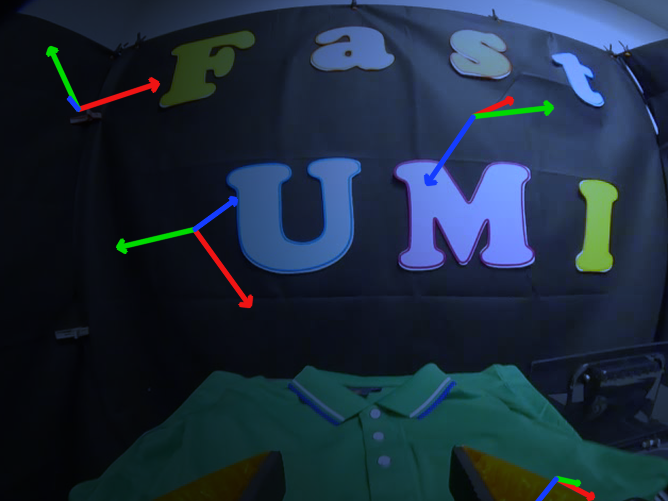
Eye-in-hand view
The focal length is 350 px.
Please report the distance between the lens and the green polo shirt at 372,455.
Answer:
196 mm.
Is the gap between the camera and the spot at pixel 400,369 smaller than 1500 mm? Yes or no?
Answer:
Yes.
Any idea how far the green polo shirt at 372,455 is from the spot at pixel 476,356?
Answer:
729 mm.
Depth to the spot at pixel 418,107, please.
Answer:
837 mm.
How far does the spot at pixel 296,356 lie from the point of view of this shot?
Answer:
838 mm.
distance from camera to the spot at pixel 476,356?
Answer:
817 mm.
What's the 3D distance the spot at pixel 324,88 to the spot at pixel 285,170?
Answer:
286 mm.
